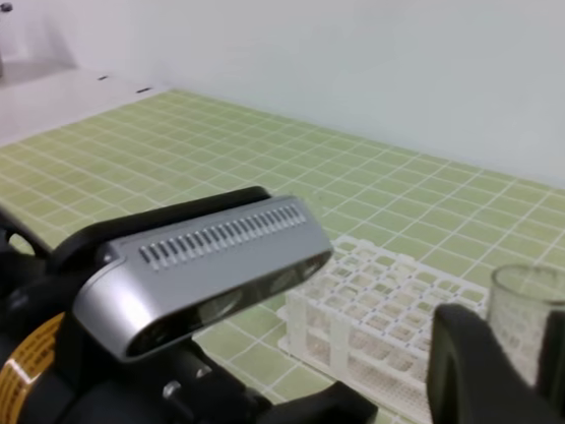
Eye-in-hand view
From where the picture was taken, the spot at pixel (x=36, y=70) is about 143.7 cm away.
Of the spot at pixel (x=81, y=220) and the spot at pixel (x=163, y=42), the shallower in depth is the spot at pixel (x=81, y=220).
In this image, the depth of the spot at pixel (x=7, y=171) is roughly 89.4 cm.
